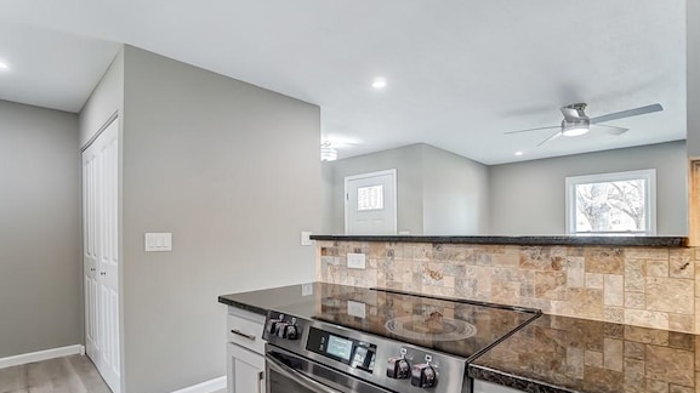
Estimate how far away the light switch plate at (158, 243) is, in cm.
246.9
